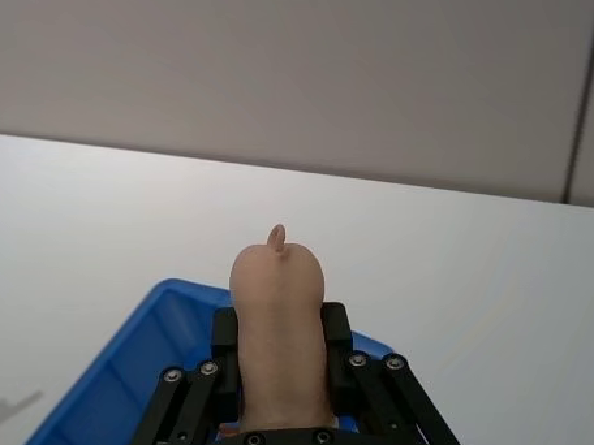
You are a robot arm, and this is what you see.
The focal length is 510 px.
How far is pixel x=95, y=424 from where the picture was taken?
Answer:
32.3 centimeters
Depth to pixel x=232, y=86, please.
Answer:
51.8 centimeters
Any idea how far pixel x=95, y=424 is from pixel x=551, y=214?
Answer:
38.6 centimeters
